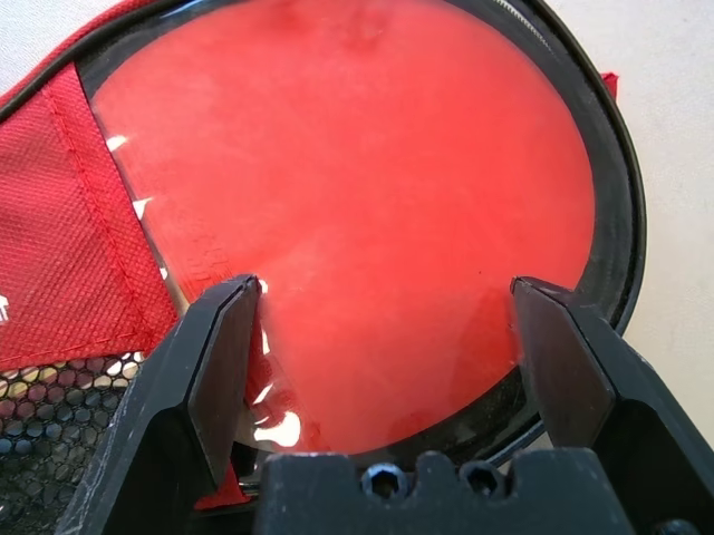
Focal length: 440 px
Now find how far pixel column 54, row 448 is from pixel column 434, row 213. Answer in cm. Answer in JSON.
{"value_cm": 11.3}
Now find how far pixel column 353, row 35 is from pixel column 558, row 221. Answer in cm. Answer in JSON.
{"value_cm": 8.8}
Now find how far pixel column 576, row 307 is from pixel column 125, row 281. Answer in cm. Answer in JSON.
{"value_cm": 10.6}
